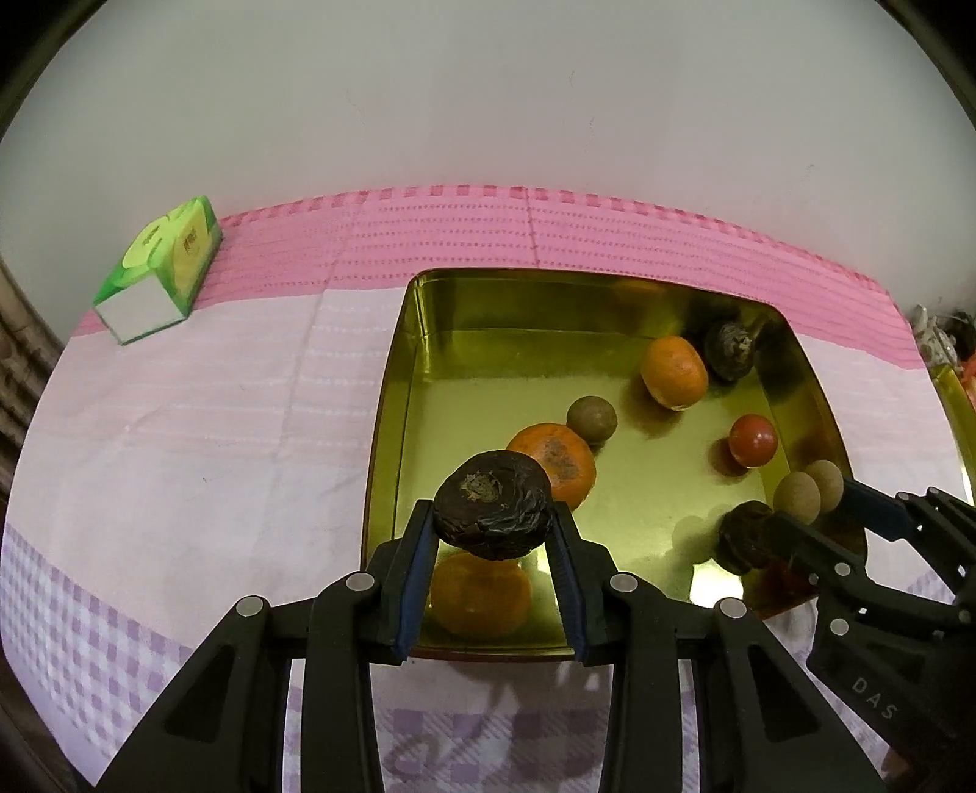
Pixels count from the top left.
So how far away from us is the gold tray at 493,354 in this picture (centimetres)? I'd estimate 21.8 cm.
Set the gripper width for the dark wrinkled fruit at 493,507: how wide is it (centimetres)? About 3.5 cm.
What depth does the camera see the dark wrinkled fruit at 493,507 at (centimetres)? It's roughly 10.5 cm from the lens.
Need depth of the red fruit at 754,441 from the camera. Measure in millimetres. Approximately 166 mm.
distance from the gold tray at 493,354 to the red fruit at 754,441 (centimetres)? Best guess: 15.8 cm.
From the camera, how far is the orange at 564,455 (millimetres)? Depth: 151 mm.
